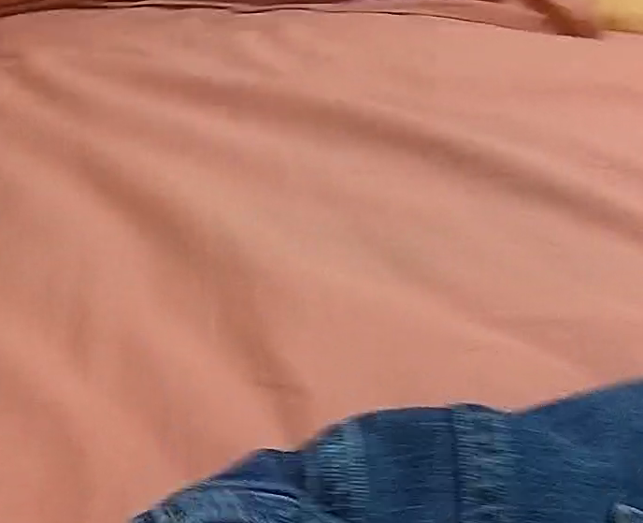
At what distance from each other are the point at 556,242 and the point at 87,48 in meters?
0.341

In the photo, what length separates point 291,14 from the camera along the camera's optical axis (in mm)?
526

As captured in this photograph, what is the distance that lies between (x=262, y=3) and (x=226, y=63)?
134 mm

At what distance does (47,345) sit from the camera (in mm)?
240

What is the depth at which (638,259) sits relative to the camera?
12.01 inches

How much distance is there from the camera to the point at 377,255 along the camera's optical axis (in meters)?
0.291

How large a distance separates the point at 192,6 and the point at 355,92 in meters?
0.205

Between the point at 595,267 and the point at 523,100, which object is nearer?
the point at 595,267

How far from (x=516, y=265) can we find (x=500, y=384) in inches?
2.83

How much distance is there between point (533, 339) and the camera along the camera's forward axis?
0.852 feet

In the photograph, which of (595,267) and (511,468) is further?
(595,267)

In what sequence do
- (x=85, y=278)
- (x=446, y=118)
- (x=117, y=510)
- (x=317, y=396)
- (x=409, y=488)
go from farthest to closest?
(x=446, y=118) → (x=85, y=278) → (x=317, y=396) → (x=117, y=510) → (x=409, y=488)

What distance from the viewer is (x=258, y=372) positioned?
0.236 m

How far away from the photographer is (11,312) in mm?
252

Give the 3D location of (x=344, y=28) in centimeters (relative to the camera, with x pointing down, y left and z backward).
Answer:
(-17.6, -2.0, -50.3)

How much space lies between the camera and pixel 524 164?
1.169 ft

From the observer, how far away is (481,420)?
0.529 ft

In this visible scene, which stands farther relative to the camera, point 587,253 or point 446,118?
point 446,118

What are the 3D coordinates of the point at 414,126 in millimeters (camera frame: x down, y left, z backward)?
(-75, -52, -378)

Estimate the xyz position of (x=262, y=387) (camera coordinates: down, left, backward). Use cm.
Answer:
(4.2, 2.0, -23.1)

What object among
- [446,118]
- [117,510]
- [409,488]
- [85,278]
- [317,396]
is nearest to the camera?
[409,488]

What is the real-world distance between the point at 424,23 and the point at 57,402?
42.0cm

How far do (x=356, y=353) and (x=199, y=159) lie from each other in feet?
0.485
